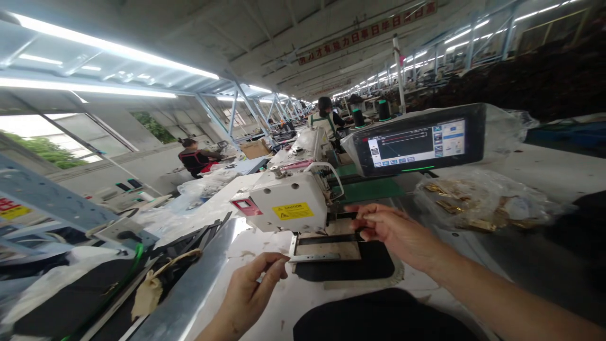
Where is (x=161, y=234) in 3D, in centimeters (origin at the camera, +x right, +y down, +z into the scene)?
(-66.7, 38.3, 69.6)

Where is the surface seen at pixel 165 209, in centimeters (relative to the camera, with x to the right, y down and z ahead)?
(-99.3, 35.7, 107.0)

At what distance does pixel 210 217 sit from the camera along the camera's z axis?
68.7cm

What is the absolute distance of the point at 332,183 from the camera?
1.881 ft

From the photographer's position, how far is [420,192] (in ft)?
1.314

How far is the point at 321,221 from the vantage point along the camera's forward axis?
0.263 meters

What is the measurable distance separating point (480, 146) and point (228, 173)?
1.488 metres

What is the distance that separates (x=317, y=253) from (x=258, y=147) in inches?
73.65

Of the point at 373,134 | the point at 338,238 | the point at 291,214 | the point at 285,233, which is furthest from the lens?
the point at 285,233

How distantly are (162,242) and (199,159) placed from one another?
2388mm

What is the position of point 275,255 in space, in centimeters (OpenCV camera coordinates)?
(-4.9, 17.7, 24.1)

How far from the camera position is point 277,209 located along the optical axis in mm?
256

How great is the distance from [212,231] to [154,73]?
2.015 metres

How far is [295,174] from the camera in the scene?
25.4cm

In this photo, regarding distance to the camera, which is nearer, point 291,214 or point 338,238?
point 291,214

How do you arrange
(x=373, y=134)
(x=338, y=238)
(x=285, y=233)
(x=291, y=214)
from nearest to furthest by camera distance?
(x=291, y=214) → (x=373, y=134) → (x=338, y=238) → (x=285, y=233)

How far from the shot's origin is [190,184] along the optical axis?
4.054ft

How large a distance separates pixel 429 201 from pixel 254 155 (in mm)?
1979

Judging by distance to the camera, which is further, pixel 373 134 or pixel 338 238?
pixel 338 238

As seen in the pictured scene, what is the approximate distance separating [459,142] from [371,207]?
0.234 m

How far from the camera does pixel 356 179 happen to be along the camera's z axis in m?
0.551

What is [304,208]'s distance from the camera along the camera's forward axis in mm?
248
